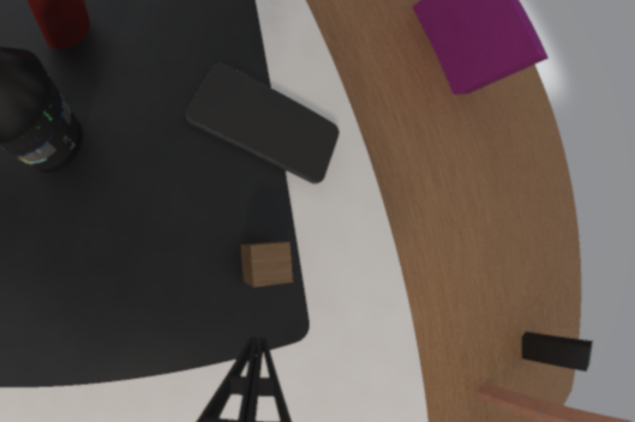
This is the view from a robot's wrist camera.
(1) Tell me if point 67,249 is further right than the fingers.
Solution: nope
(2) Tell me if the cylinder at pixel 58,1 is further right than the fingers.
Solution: nope
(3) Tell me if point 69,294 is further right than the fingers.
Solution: nope
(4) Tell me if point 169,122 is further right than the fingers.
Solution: nope
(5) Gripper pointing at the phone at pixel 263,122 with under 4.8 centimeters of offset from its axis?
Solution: nope
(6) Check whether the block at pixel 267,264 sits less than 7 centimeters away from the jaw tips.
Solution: nope
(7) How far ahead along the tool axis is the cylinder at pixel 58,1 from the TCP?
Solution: 7.2 centimeters
